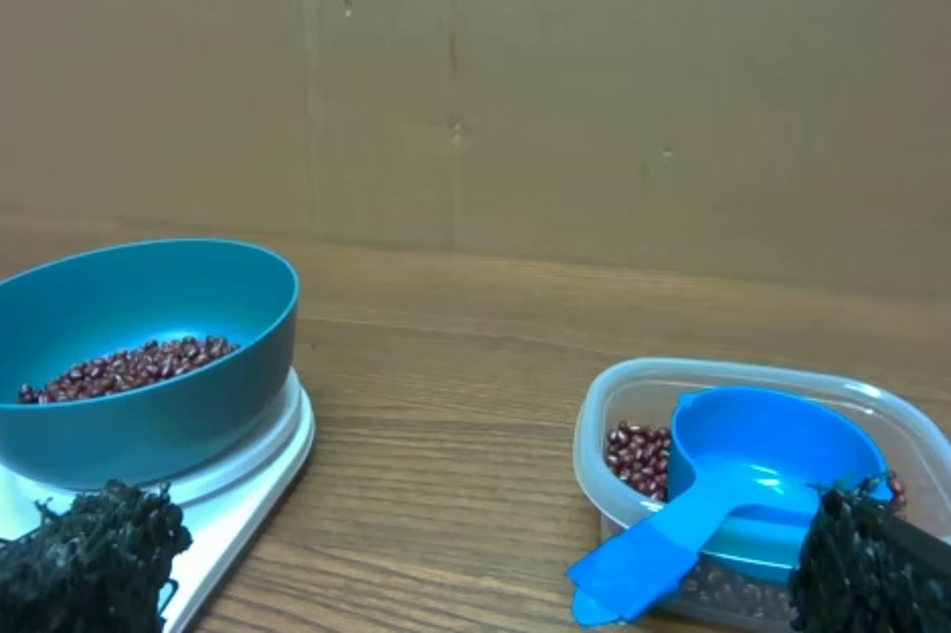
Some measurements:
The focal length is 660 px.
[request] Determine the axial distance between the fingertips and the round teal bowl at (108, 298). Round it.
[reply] 27 centimetres.
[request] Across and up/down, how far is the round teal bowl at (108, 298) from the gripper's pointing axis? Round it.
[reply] 23 centimetres left; 10 centimetres down.
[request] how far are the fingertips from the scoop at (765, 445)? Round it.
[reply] 26 centimetres.
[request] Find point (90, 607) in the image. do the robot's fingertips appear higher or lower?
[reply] Higher.
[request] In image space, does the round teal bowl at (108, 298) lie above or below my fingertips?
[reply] Above.
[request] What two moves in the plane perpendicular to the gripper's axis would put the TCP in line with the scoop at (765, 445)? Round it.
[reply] 13 centimetres right; 13 centimetres down.
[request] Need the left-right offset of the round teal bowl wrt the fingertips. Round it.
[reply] 23 centimetres left.
